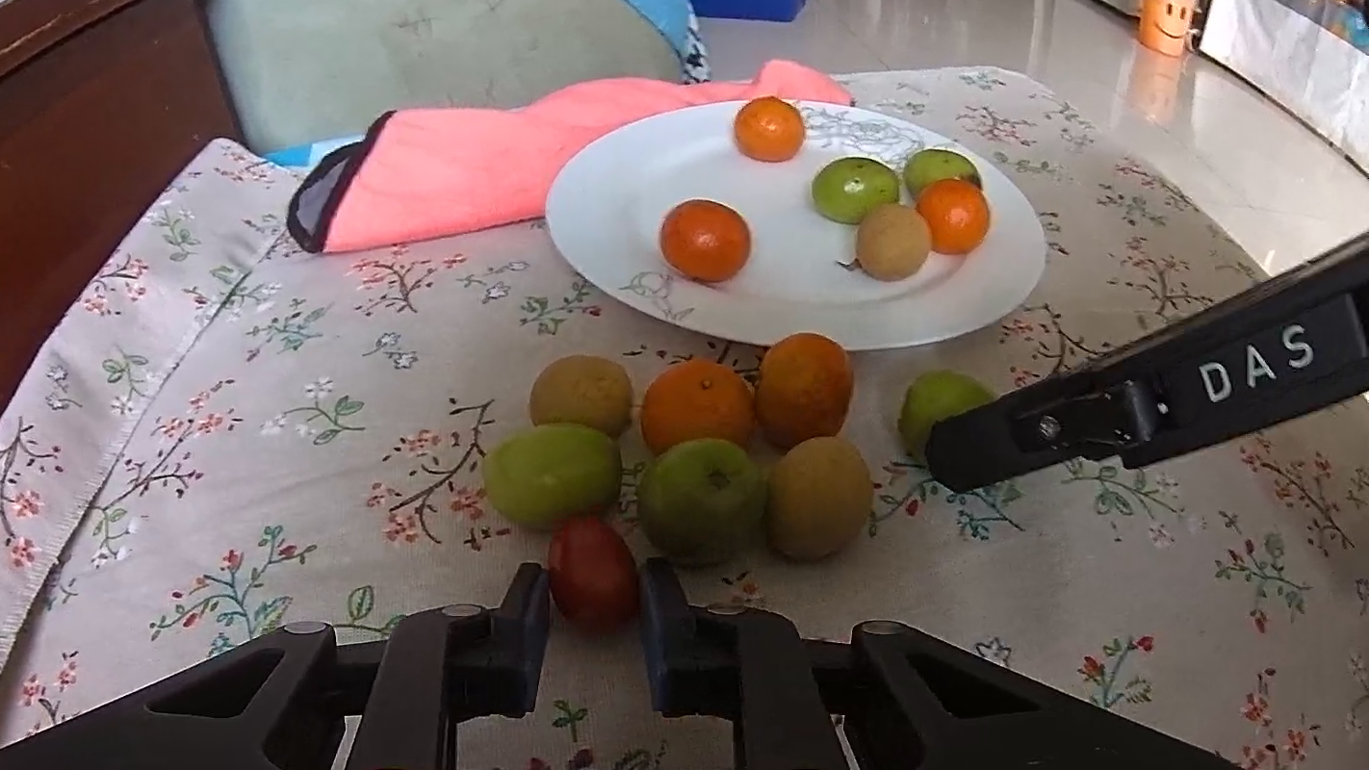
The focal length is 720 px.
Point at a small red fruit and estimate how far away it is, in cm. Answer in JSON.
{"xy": [592, 575], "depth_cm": 15.6}
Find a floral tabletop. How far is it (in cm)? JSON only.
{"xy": [234, 435], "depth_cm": 23.2}
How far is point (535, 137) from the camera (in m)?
0.33
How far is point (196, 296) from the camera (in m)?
0.30
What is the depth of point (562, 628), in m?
0.17
